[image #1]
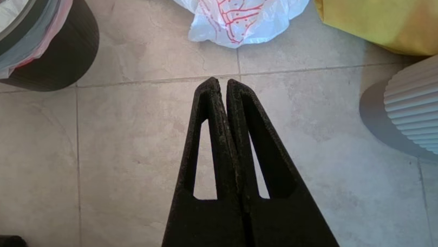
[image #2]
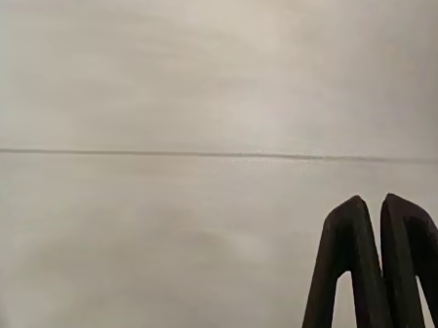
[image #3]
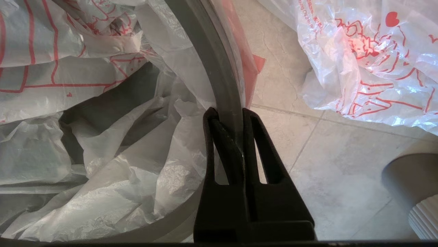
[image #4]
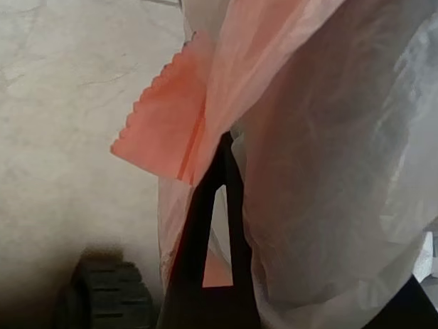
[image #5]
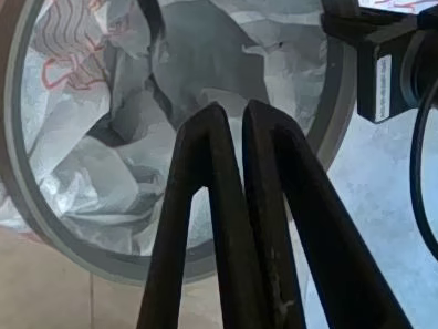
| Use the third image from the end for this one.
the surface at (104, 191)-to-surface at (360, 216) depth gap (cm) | 45 |
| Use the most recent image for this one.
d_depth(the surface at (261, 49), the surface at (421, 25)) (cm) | 11 |
